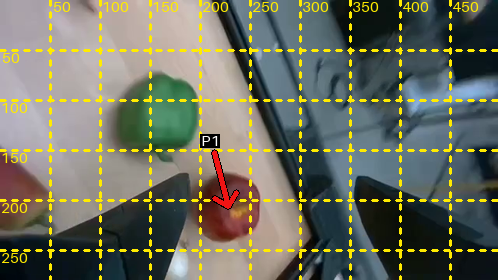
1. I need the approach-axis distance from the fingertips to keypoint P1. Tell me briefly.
Roughly 12.5 cm.
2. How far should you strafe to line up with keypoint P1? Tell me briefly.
From here, 3.5 cm to the left.
